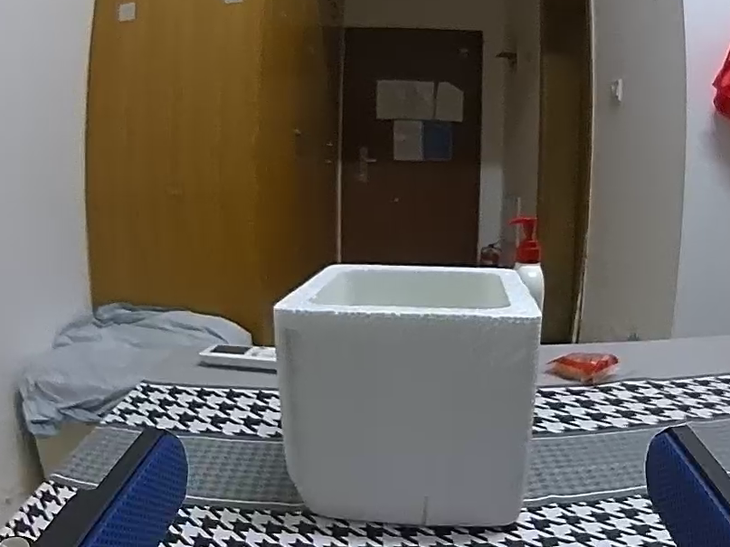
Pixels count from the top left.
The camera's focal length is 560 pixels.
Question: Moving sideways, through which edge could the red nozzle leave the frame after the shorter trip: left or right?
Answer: right

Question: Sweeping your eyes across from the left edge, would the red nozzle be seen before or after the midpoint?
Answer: after

